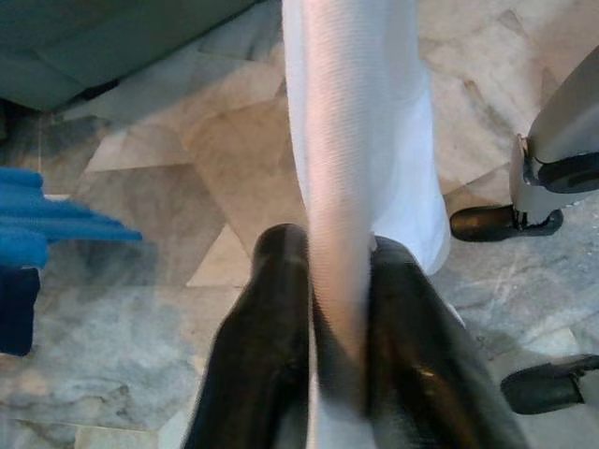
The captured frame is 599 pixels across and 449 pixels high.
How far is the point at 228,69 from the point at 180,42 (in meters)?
0.146

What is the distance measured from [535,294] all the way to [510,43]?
0.544 m

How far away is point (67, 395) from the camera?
0.874 metres

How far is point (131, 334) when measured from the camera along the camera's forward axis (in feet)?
2.852

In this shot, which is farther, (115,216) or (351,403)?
(115,216)

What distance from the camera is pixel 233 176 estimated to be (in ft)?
2.977

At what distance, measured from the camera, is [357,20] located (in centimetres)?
6.5

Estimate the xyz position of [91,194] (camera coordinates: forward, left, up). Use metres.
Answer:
(0.991, 0.556, 0.075)

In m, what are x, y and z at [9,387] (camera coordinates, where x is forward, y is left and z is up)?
(0.916, 0.712, -0.402)

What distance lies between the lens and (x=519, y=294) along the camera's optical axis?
68.6 cm

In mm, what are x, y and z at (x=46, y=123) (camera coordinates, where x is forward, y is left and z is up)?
(1088, 741, 286)

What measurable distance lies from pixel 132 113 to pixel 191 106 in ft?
0.579

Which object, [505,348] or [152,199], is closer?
[505,348]

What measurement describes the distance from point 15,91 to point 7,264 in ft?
2.054

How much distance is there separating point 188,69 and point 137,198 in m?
0.375

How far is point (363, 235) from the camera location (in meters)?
0.068

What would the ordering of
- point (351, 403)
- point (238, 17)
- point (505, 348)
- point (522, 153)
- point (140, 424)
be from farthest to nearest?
1. point (238, 17)
2. point (140, 424)
3. point (505, 348)
4. point (522, 153)
5. point (351, 403)

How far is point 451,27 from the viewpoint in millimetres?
869

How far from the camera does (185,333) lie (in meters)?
0.836

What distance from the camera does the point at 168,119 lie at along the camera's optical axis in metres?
0.993

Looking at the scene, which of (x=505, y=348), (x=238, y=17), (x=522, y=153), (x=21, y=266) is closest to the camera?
(x=522, y=153)

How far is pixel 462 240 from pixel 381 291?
729mm

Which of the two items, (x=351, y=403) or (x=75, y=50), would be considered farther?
(x=75, y=50)
